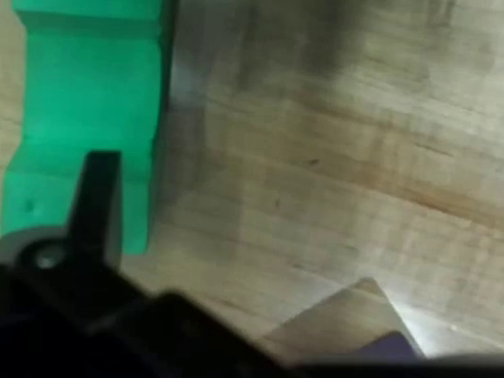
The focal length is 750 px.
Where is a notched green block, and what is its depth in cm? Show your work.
Pixel: (92, 79)
Opposite edges: (22, 88), (166, 100)
Apparent span = sqrt((166 - 22)**2 + (100 - 88)**2) = 144 px
Physical span ~ 3.8 cm
Depth = focal length * physical span / apparent span = 750 * 3.8 / 144 = 19.8 cm
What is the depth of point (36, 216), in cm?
18.7
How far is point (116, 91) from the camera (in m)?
0.199
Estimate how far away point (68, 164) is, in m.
0.191
